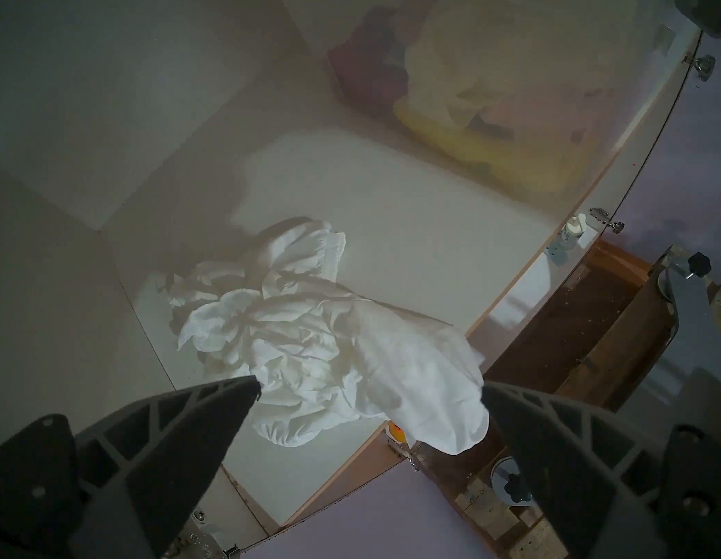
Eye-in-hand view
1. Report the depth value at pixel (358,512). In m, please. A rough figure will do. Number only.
0.40
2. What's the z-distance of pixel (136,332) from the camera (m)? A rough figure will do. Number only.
0.38
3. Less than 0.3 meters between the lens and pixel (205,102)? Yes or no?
No
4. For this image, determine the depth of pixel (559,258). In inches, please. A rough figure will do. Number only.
40
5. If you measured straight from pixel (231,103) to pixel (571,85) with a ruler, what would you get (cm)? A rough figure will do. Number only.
50
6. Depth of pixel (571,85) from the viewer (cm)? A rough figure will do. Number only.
19
